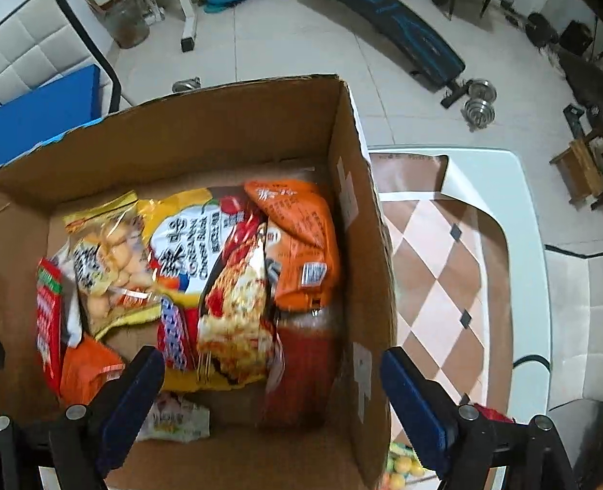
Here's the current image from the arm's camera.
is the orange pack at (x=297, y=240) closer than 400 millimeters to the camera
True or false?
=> True
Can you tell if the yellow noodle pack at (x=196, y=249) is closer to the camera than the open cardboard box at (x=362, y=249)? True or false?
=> False
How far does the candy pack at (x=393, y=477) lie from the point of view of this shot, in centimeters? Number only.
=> 21.2
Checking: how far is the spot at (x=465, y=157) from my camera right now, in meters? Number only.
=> 0.287
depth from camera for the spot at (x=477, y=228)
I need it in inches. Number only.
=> 10.7
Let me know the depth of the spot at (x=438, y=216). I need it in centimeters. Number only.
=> 27.4
